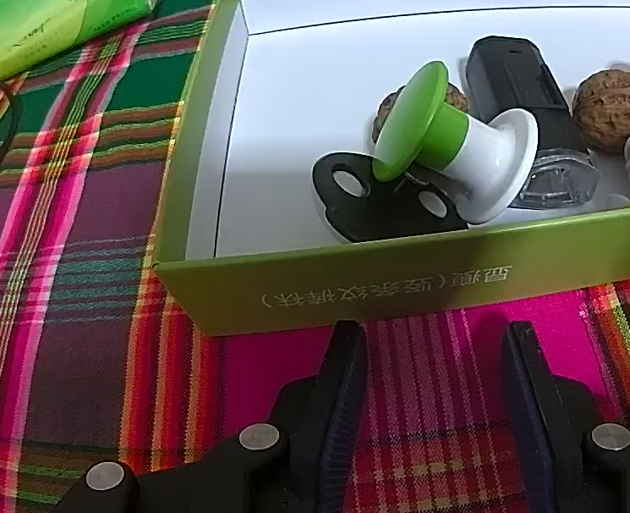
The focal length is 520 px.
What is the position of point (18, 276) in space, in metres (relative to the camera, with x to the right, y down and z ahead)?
(-0.110, 0.010, 0.169)

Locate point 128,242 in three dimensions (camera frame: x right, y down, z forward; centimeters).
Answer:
(-6.3, -0.3, 16.7)

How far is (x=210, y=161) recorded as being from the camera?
0.161 metres

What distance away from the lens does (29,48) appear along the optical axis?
23.6 centimetres

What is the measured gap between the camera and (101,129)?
8.03 inches

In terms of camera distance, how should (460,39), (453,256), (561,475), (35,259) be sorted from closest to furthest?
(561,475) → (453,256) → (35,259) → (460,39)

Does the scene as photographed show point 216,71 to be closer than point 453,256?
No

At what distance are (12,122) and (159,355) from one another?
161 millimetres

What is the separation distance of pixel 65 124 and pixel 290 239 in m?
0.135

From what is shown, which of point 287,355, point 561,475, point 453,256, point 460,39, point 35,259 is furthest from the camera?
point 460,39

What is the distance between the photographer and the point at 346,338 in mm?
115

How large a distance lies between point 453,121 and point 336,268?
45 millimetres

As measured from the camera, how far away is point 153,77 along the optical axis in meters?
0.219

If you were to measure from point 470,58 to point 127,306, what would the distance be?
0.467ft

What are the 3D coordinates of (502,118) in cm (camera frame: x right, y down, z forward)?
(5.0, -3.7, 13.0)

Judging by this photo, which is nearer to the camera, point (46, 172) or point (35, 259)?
point (35, 259)

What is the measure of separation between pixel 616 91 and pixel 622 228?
60 mm

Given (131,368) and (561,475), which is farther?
(131,368)

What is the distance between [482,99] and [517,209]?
4.2 centimetres

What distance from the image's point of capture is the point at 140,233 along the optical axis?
6.62 inches

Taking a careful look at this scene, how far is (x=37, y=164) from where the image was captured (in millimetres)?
203

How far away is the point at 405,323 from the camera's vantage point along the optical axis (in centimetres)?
13.3

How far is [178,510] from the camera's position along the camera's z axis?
76mm
